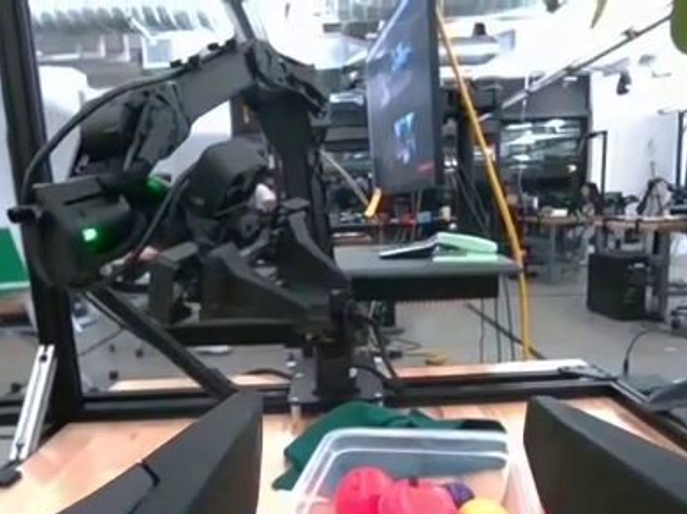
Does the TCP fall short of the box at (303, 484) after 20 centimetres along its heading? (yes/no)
yes

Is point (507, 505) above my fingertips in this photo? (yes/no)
No.

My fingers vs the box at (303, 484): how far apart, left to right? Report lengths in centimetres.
3.5 centimetres left, more or less.

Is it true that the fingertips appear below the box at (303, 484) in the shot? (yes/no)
No.

